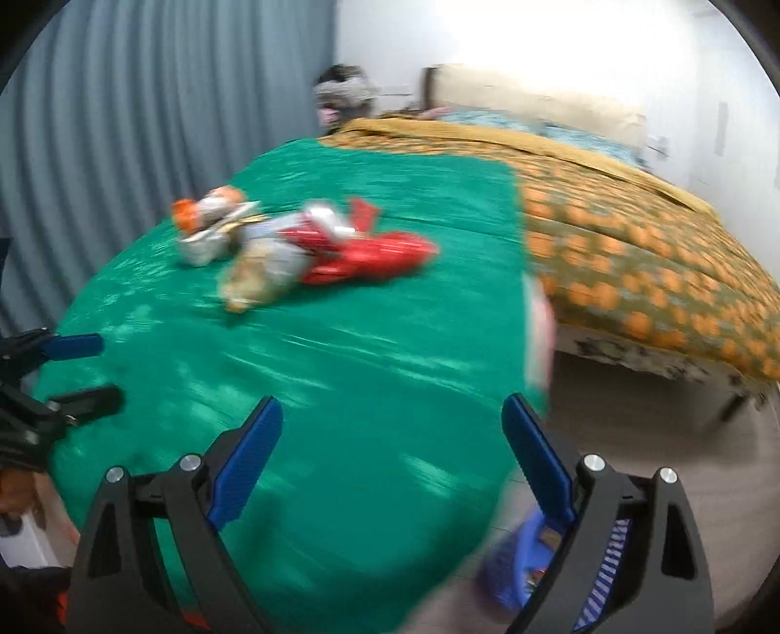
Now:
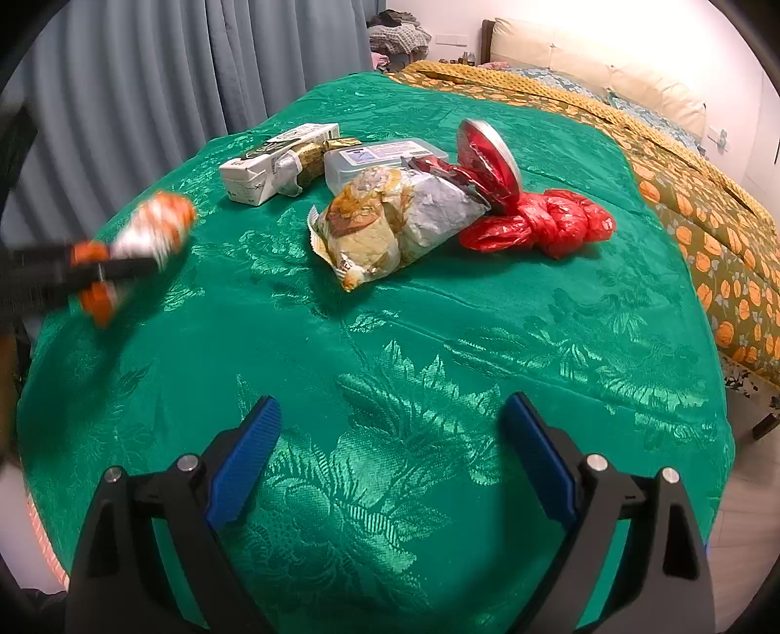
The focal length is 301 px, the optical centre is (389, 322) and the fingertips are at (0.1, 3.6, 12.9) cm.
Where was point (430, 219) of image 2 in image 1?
[283, 269]
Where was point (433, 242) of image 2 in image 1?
[288, 282]
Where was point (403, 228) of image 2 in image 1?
[267, 276]
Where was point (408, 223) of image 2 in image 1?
[269, 273]
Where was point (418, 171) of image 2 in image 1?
[276, 241]
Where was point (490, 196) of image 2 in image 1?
[317, 251]
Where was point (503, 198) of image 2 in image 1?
[330, 250]
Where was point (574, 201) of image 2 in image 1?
[401, 239]
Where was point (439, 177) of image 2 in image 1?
[287, 243]
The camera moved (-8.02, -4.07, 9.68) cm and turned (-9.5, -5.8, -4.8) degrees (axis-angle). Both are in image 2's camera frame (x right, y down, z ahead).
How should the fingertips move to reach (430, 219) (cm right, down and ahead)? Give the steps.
Match in image 1: (283, 269)
Lens distortion: too large to triangulate
Depth by eye ≈ 13.5 cm
Right of the camera ≈ 1.9 cm
Down from the camera ≈ -4.8 cm
From the fingertips = (right, down, depth) - fingertips = (1.9, -4.8, 13.5) - (0.1, 3.6, 12.9) = (1.8, -8.4, 0.6) cm
Would the fingertips close on that exact spot? no
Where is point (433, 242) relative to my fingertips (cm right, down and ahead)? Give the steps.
Match in image 1: (288, 282)
Lens distortion: too large to triangulate
Depth by eye ≈ 14.4 cm
Right of the camera = (x - centre x) · depth / focal length = (433 - 389) · 14.4 / 301 = 2.1 cm
Down from the camera = (y - centre y) · depth / focal length = (242 - 322) · 14.4 / 301 = -3.8 cm
From the fingertips = (right, down, depth) - fingertips = (2.1, -3.8, 14.4) - (0.1, 3.6, 12.9) = (2.0, -7.4, 1.5) cm
Would the fingertips close on that exact spot? no
